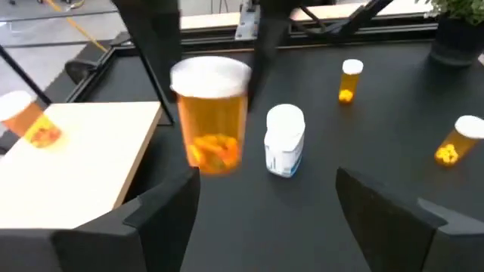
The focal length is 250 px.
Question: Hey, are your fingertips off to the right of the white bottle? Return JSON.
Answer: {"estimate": false}

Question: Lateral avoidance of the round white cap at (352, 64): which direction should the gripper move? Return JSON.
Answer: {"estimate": "left"}

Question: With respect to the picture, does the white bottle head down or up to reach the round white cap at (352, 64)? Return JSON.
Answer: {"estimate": "up"}

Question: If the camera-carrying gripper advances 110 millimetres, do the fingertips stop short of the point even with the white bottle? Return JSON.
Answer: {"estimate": true}

